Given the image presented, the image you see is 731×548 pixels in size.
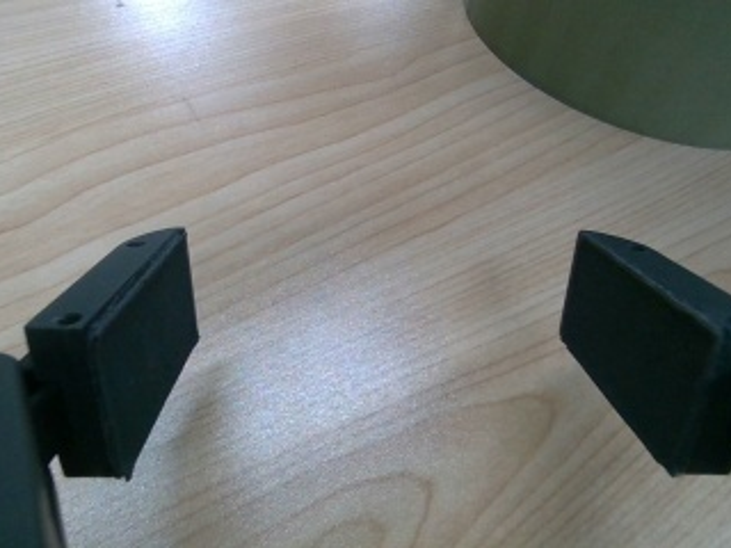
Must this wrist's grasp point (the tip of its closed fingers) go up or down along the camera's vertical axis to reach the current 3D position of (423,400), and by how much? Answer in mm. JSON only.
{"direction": "down", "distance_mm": 35}

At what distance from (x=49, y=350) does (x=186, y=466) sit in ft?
0.17

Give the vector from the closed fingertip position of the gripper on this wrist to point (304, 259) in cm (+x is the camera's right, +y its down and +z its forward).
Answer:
(-1.8, 0.1, 2.9)

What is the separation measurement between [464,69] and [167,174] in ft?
0.39

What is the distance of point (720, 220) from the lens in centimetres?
16.1

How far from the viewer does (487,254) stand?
0.14m

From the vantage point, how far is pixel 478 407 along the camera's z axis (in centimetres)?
11.9

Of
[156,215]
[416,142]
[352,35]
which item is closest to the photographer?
[156,215]

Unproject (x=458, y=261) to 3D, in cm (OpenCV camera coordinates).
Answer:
(2.6, -0.4, 14.2)

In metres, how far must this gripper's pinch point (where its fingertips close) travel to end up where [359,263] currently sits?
0.03

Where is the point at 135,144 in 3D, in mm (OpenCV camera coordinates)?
(-73, -41, 154)

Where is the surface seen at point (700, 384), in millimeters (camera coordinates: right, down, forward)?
(47, 16, 71)

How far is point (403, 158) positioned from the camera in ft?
0.53

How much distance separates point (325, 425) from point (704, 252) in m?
0.13

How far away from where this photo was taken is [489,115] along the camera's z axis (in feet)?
0.59

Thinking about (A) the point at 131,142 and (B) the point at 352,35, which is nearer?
(A) the point at 131,142

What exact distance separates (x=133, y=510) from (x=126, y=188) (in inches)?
3.53

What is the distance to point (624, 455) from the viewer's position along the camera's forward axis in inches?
4.56

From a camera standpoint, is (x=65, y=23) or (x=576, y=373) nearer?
(x=576, y=373)

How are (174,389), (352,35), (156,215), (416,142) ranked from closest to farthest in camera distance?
(174,389) < (156,215) < (416,142) < (352,35)

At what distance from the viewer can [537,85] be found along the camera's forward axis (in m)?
0.19

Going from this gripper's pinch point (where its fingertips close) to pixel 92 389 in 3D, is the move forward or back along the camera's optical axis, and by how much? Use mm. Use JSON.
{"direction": "back", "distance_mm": 44}

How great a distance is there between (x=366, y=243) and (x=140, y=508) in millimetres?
85

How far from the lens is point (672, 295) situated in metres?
0.08

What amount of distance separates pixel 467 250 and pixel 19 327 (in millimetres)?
118

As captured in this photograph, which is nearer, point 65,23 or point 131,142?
point 131,142

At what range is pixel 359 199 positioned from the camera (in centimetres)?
15.1
